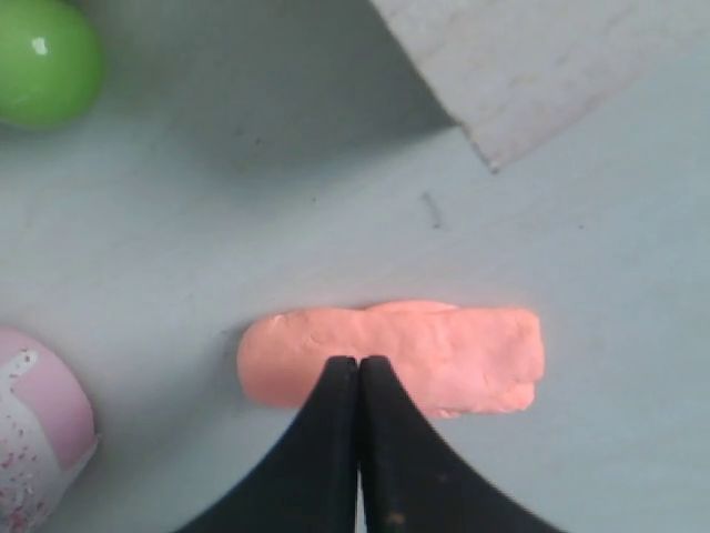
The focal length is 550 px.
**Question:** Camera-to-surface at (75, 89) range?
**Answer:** 12.6 centimetres

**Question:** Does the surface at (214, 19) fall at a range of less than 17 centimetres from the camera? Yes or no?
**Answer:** yes

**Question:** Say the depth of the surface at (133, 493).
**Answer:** 19.3 centimetres

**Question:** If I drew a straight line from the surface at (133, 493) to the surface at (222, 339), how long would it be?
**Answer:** 7.5 centimetres

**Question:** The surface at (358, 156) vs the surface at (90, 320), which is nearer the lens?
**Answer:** the surface at (358, 156)

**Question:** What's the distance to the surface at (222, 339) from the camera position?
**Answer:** 16.4 centimetres

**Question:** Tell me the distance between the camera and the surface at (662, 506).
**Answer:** 15.8 centimetres

